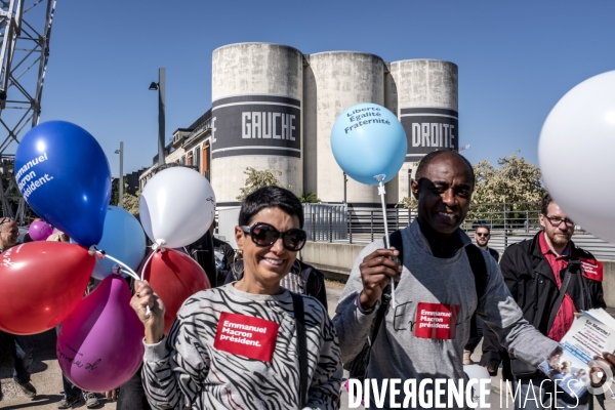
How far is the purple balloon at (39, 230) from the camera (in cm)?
753.1
